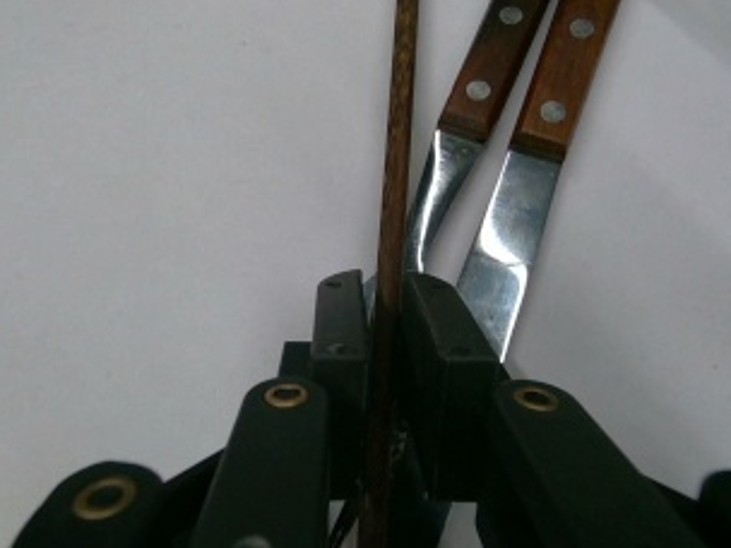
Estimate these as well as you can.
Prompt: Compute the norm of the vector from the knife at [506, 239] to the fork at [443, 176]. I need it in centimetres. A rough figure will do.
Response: 2

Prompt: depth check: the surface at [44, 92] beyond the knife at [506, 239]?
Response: Yep.

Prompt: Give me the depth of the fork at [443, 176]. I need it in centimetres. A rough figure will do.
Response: 13

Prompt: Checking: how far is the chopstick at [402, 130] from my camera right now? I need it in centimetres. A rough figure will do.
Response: 13

